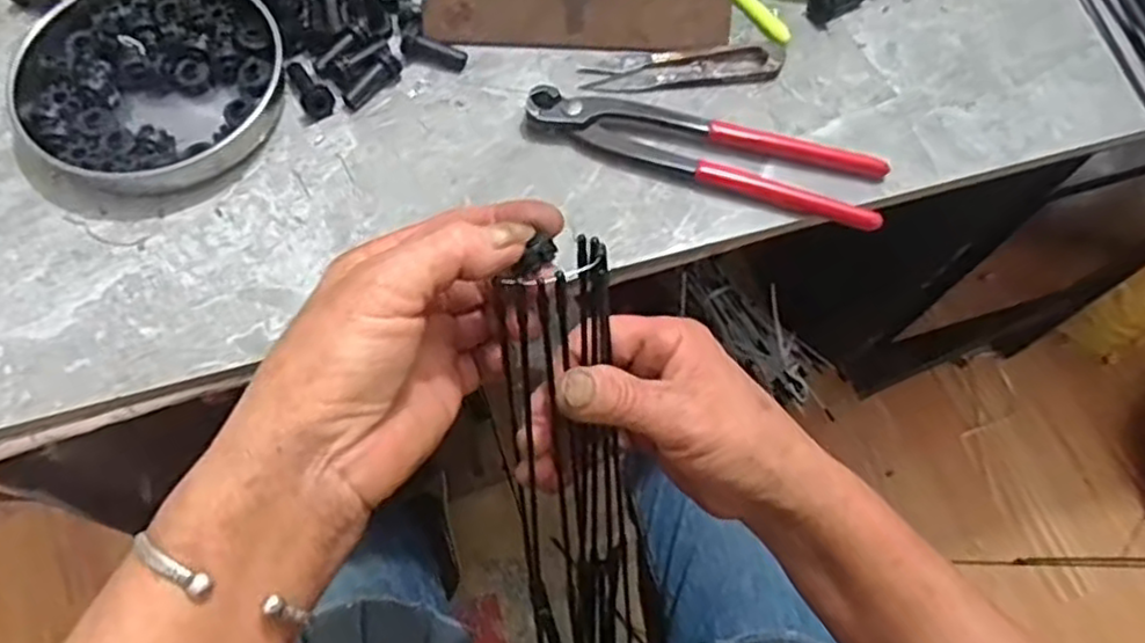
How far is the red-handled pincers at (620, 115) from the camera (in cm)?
42.8
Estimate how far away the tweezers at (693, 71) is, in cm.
45.7
